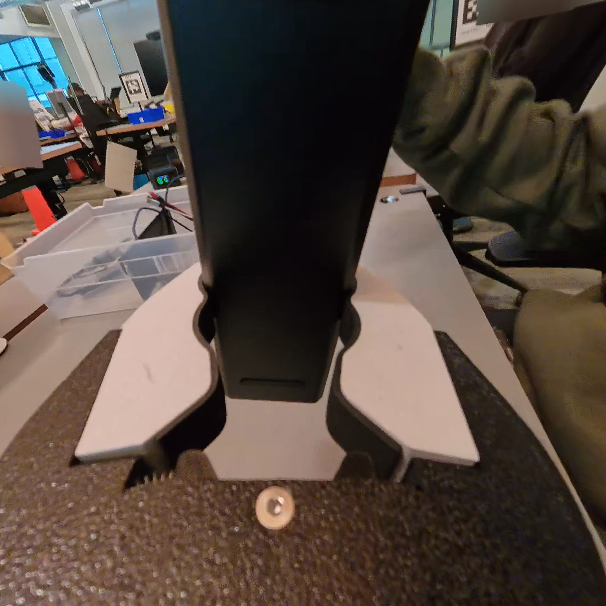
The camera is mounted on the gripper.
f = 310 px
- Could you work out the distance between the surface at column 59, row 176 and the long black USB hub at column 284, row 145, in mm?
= 6273
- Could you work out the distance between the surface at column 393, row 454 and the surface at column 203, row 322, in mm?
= 63
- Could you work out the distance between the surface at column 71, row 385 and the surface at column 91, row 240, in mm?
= 551
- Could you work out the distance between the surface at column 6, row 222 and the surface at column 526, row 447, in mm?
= 4975
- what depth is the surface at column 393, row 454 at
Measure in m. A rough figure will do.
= 0.07
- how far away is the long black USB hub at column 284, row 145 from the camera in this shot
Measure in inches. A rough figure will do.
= 3
